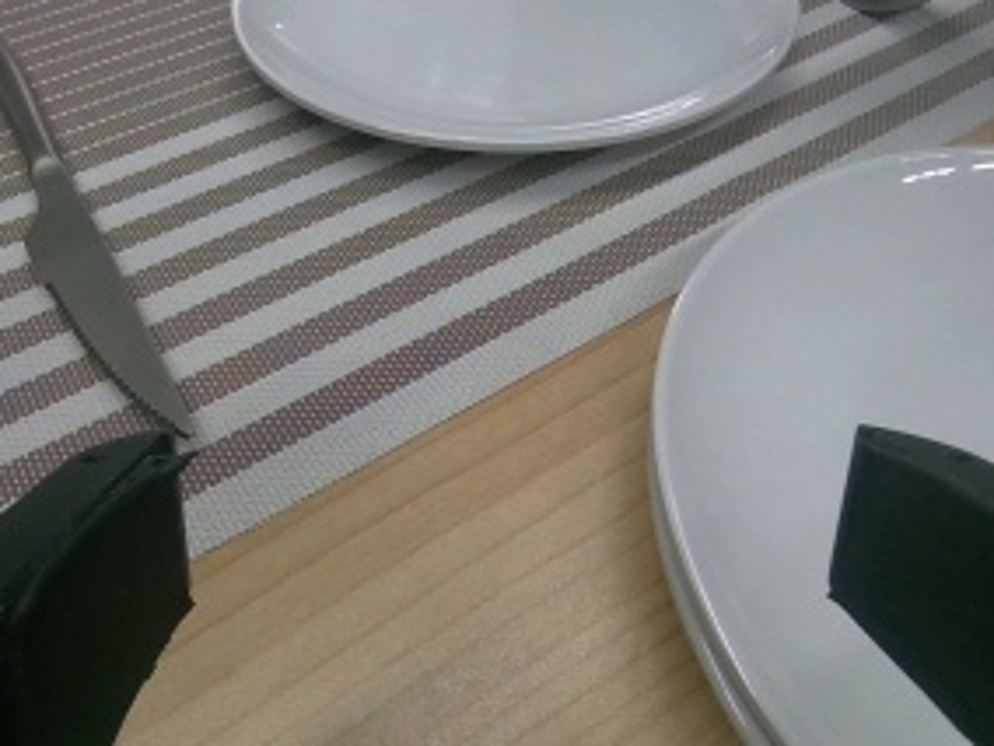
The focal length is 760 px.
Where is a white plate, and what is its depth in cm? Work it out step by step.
Position in the image: (460, 75)
Endpoints: (264, 75), (764, 75)
Size in pixels = 764 − 264 = 500 px
True size ≈ 15.7 cm
Depth = focal length × true size ÷ size in pixels = 760 × 15.7 ÷ 500 = 23.9 cm
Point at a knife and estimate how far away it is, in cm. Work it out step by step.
Position in the image: (75, 264)
Endpoints: (29, 255), (91, 224)
Size in pixels = √((91 − 29)² + (255 − 224)²) = 69 px
True size ≈ 1.9 cm
Depth = focal length × true size ÷ size in pixels = 760 × 1.9 ÷ 69 = 20.9 cm
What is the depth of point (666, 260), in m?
0.212
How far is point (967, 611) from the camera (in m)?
0.075
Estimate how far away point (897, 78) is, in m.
0.263
